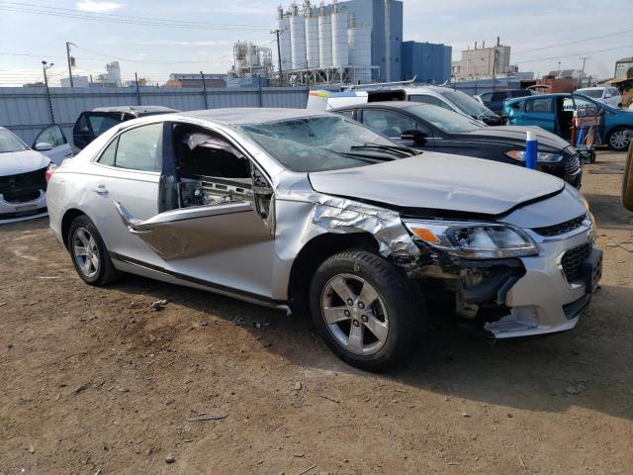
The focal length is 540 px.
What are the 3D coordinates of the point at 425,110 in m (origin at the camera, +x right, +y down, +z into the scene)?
(1.55, -1.80, 7.64)

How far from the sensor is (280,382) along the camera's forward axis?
3.32 metres

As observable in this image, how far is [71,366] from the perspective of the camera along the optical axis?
3660mm

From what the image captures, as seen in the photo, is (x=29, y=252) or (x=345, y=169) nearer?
(x=345, y=169)

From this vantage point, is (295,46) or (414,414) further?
(295,46)

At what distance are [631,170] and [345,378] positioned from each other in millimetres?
4589

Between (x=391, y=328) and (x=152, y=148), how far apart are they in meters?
2.54

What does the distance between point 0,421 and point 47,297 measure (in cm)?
210

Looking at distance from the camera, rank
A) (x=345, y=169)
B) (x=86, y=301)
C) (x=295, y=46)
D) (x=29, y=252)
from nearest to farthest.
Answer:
1. (x=345, y=169)
2. (x=86, y=301)
3. (x=29, y=252)
4. (x=295, y=46)

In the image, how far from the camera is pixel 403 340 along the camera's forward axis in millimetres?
3061

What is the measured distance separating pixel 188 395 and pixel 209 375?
24 cm

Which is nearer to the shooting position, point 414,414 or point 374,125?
point 414,414

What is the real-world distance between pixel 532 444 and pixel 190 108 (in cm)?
1885

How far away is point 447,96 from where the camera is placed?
33.7 feet

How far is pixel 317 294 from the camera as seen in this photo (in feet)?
11.1

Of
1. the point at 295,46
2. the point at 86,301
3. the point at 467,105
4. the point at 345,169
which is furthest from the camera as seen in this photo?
the point at 295,46

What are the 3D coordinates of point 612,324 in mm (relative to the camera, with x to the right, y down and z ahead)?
(2126, 621, 3867)

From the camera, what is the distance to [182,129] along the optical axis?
4266 mm

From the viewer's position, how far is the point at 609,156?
13.4m

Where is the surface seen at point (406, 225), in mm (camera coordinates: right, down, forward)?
(502, -69, 3020)

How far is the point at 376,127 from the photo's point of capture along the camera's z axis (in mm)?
7637

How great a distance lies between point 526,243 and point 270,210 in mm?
1570

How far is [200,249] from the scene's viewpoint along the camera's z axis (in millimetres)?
3990
